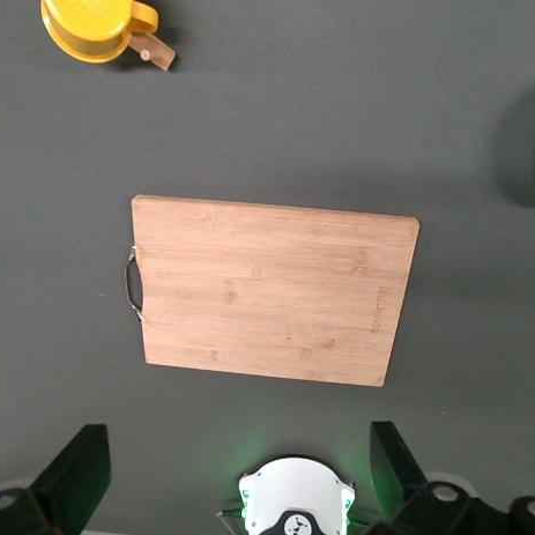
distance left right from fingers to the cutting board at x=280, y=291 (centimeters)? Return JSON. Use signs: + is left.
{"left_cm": -2.3}
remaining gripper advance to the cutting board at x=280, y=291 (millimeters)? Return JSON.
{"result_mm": 394}
